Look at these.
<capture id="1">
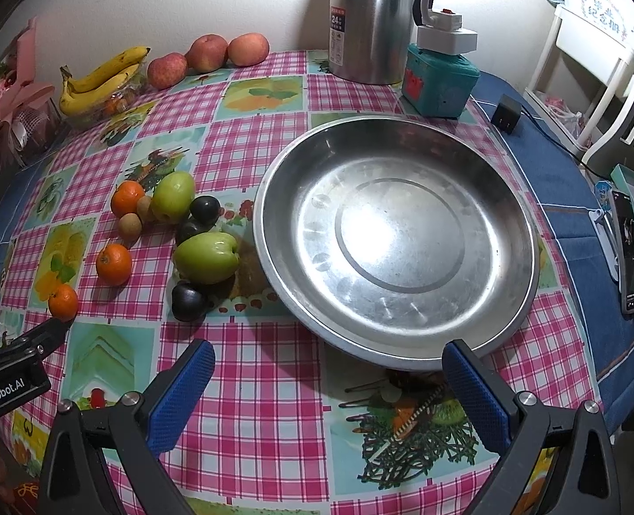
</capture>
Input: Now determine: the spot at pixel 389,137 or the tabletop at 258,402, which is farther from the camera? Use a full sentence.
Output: Out of the spot at pixel 389,137 and the tabletop at 258,402, the one further from the camera is the spot at pixel 389,137.
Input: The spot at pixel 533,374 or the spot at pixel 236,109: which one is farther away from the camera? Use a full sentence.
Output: From the camera's viewpoint, the farther of the spot at pixel 533,374 and the spot at pixel 236,109 is the spot at pixel 236,109.
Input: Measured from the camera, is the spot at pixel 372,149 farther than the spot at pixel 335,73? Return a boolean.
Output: False
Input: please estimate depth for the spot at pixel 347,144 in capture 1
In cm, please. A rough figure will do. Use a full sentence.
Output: Seen from the camera, the spot at pixel 347,144 in capture 1 lies at a depth of 24 cm.
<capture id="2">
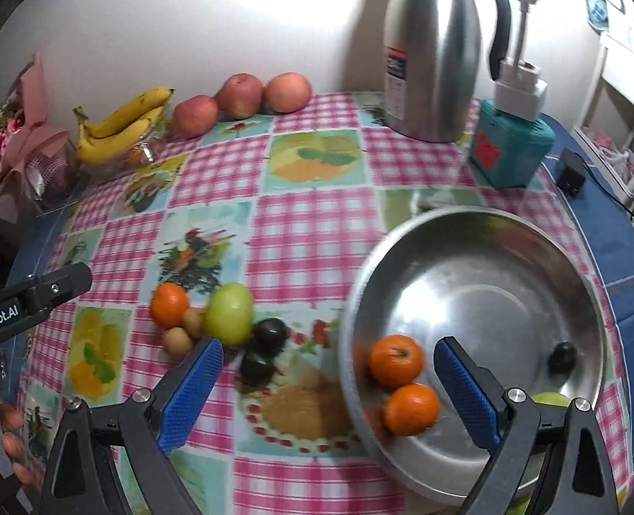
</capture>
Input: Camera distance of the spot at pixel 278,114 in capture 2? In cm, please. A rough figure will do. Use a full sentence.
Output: The z-distance from the camera to the spot at pixel 278,114 in capture 2 is 38 cm.
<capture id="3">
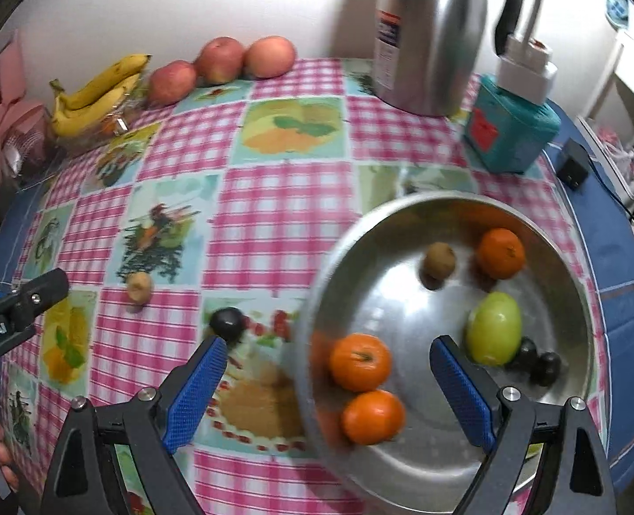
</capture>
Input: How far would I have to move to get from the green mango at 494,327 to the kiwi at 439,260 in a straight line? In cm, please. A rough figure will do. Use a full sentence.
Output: The green mango at 494,327 and the kiwi at 439,260 are 6 cm apart.
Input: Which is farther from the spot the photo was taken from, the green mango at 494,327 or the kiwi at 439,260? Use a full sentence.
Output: When the green mango at 494,327 and the kiwi at 439,260 are compared by camera distance, the farther is the kiwi.
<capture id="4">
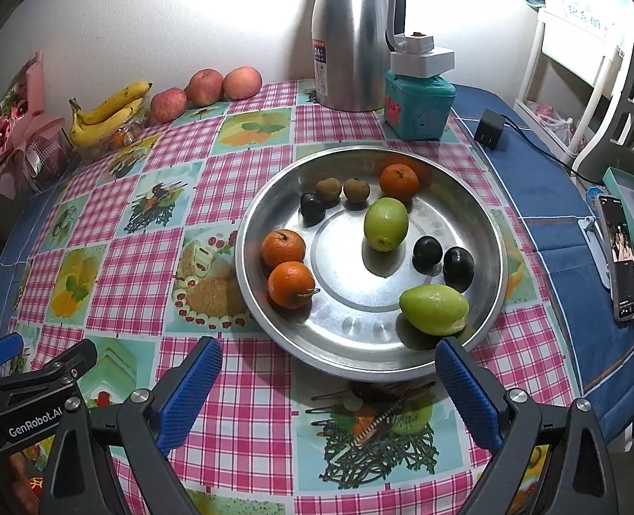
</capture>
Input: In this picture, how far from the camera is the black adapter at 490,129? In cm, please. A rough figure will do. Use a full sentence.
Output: Along the camera's viewing axis, the black adapter at 490,129 is 30 cm out.
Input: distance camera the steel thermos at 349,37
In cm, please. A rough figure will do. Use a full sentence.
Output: The image puts the steel thermos at 349,37 at a depth of 28 cm.
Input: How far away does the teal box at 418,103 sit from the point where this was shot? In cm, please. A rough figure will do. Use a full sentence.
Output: The camera sees the teal box at 418,103 at a depth of 27 cm.
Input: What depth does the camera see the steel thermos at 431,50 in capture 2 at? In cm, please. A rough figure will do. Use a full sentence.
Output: Along the camera's viewing axis, the steel thermos at 431,50 in capture 2 is 21 cm out.
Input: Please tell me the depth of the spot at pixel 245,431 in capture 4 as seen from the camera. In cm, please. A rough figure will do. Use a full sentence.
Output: In camera coordinates, the spot at pixel 245,431 in capture 4 has a depth of 16 cm.
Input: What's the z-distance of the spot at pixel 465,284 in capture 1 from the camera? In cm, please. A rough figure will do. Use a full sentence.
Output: Relative to the camera, the spot at pixel 465,284 in capture 1 sits at a depth of 19 cm.
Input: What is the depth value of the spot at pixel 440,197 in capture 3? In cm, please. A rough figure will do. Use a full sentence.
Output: Seen from the camera, the spot at pixel 440,197 in capture 3 lies at a depth of 18 cm.
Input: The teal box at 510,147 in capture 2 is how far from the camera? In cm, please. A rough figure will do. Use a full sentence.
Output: The image puts the teal box at 510,147 in capture 2 at a depth of 20 cm.
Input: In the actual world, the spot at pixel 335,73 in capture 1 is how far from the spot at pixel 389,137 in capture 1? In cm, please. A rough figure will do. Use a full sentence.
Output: Going straight from the spot at pixel 335,73 in capture 1 to the spot at pixel 389,137 in capture 1 covers 20 cm.
